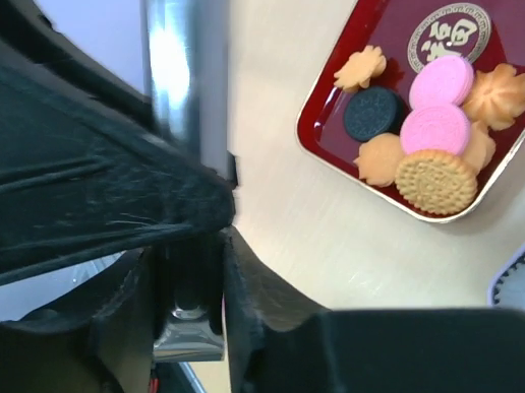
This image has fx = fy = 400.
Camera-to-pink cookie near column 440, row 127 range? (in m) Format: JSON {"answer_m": 0.258}
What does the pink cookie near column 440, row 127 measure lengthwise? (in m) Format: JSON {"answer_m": 0.042}
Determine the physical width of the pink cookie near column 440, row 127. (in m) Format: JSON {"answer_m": 0.029}
